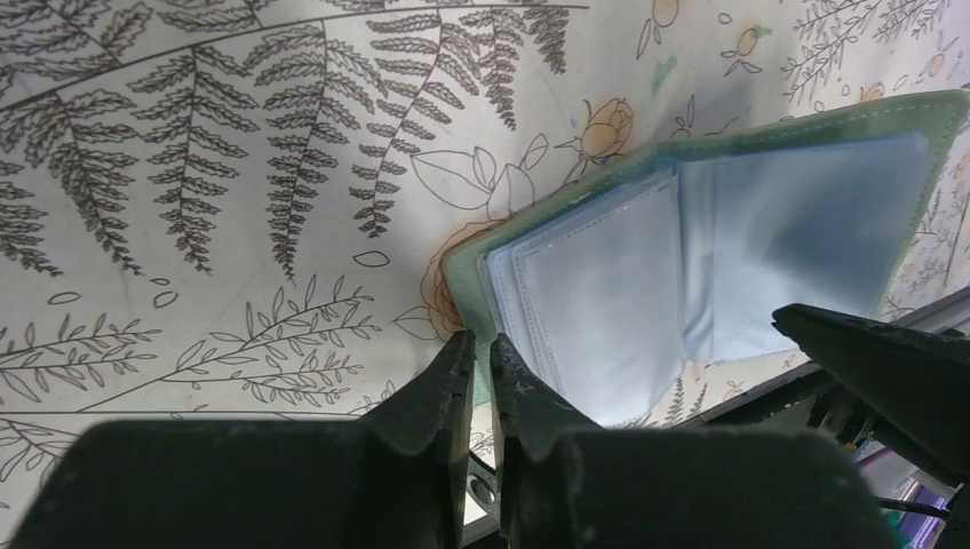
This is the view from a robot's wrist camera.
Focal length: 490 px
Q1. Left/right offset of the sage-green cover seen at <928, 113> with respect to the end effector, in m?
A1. Should be 0.121 meters right.

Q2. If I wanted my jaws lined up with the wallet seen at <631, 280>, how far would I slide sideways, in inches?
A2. It comes to 1.9 inches right.

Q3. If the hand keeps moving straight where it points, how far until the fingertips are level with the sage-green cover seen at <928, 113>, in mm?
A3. 38 millimeters more.

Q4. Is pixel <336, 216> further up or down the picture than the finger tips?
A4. In the picture, pixel <336, 216> appears further up.

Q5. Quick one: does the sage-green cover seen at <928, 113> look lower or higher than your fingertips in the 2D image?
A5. In the 2D image, the sage-green cover seen at <928, 113> appears higher than the fingertips.

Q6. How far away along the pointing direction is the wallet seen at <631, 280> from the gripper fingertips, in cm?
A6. 2.2 centimeters ahead.

